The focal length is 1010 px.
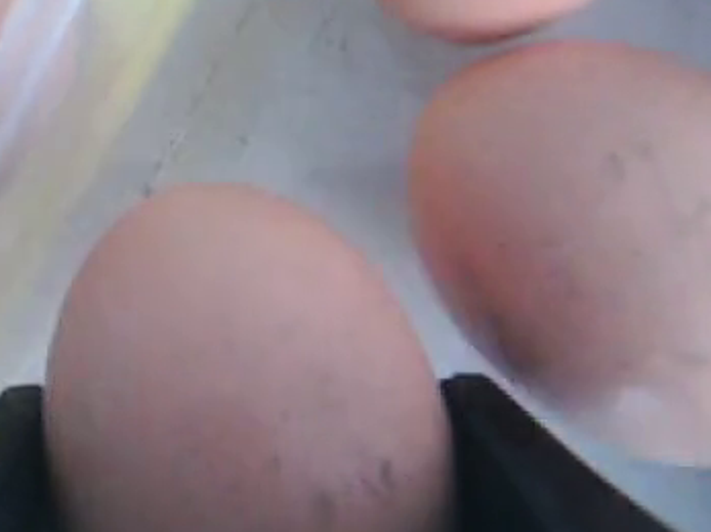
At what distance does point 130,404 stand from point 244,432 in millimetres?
12

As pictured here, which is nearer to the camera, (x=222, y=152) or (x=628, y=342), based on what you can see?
(x=628, y=342)

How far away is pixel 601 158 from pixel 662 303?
1.7cm

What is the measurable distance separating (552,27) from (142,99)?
0.066m

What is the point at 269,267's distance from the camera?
0.336 ft

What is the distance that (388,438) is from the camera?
0.321 feet

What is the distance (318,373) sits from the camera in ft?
0.320

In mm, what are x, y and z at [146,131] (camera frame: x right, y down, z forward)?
(-35, -22, 164)

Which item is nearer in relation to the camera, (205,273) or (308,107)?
(205,273)

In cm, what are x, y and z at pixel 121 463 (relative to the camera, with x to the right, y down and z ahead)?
(-2.2, 1.9, 9.5)

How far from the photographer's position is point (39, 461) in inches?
4.07

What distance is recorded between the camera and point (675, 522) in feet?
0.555

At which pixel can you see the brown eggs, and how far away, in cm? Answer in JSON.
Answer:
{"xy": [246, 440], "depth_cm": 9.4}

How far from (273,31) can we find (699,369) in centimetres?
8.4

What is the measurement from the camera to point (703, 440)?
11.9 cm

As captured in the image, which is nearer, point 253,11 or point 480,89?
point 480,89

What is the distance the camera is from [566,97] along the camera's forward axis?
12.0 centimetres

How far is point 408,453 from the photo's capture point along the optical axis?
9.9cm
